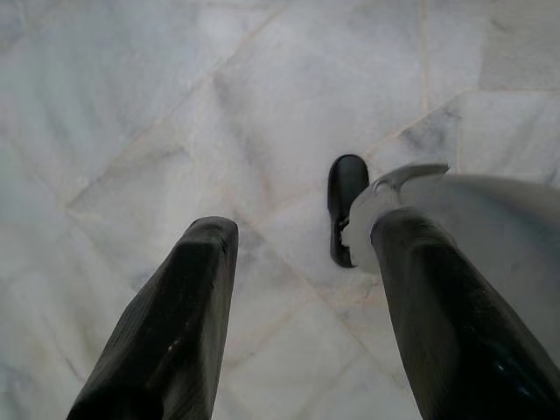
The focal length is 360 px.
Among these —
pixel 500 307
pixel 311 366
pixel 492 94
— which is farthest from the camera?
pixel 311 366

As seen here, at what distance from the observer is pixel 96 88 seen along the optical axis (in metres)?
0.614

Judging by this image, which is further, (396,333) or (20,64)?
(20,64)

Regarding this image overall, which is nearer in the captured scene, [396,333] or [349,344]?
[396,333]

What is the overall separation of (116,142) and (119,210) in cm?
12.1

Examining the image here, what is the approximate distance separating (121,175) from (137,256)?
0.149 metres

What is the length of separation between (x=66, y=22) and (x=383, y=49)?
0.532 meters

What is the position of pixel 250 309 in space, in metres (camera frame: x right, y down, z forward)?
(-0.056, 0.181, 0.644)

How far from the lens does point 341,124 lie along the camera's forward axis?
59.5 cm

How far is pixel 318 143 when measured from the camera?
601 mm

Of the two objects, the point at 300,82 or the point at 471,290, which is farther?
the point at 300,82

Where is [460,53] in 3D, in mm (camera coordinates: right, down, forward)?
(288, -249, 567)

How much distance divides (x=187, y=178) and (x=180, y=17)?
0.267m

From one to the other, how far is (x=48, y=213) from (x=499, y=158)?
79.4cm

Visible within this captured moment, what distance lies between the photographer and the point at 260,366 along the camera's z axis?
2.149 ft

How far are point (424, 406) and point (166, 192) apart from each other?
60.8 cm

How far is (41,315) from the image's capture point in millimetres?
673

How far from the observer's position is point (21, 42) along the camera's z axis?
612mm

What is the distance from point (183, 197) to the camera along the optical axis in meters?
0.628

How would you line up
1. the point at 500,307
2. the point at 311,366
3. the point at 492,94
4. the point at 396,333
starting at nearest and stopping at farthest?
the point at 500,307
the point at 396,333
the point at 492,94
the point at 311,366

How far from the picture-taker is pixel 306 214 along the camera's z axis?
0.617m

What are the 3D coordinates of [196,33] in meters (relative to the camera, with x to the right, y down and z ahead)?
(-0.141, -0.291, 0.590)

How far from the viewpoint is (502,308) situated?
6.2cm
